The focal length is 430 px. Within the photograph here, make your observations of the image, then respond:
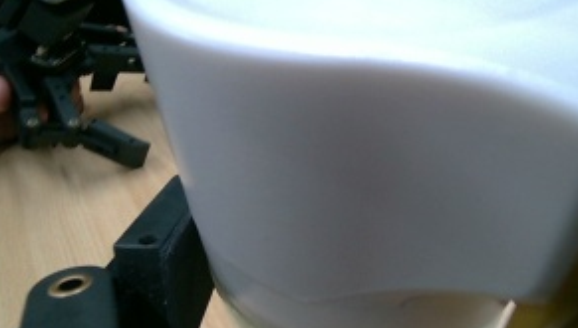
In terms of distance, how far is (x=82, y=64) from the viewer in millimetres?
290

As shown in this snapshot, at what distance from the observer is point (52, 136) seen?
0.27 meters

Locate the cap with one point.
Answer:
(392, 110)

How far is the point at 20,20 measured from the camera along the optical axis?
0.27m

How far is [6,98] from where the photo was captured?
27.3 centimetres

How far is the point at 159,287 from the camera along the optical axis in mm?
70

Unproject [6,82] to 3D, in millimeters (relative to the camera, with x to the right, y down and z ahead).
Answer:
(-171, -50, 271)

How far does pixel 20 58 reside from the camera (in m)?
0.27

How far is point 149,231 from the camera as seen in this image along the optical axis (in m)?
0.07

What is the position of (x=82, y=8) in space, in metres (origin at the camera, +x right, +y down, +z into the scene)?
(-0.127, -0.096, 0.272)

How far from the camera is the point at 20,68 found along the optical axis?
0.887 ft
